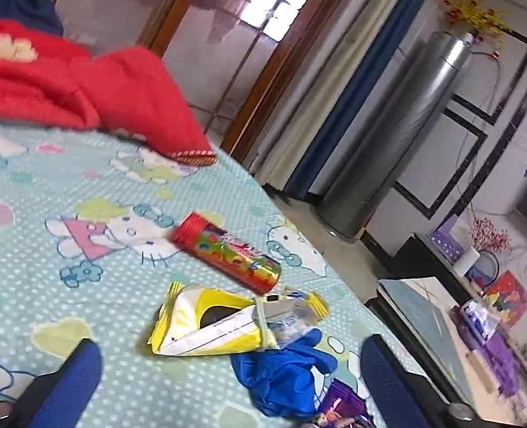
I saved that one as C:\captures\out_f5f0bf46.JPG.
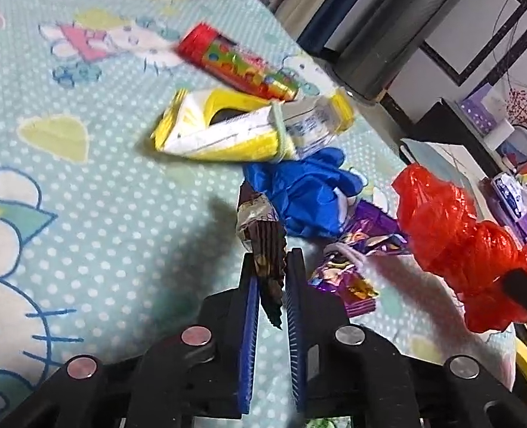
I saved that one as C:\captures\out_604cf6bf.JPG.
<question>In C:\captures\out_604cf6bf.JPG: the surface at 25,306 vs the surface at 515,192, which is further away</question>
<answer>The surface at 515,192.</answer>
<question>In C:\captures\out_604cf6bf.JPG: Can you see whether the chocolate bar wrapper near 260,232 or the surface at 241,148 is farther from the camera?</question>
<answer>The surface at 241,148.</answer>
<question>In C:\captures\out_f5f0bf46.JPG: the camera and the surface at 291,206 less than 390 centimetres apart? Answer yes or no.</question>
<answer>Yes.</answer>
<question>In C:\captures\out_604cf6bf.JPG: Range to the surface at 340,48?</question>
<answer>233.2 centimetres.</answer>
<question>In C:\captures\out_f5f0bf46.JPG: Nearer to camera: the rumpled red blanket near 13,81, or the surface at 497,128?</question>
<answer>The rumpled red blanket near 13,81.</answer>
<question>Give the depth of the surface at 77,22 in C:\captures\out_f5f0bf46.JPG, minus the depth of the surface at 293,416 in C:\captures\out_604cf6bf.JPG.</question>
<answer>105.4 centimetres.</answer>
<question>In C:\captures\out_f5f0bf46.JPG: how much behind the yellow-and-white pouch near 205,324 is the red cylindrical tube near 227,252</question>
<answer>7.8 centimetres.</answer>
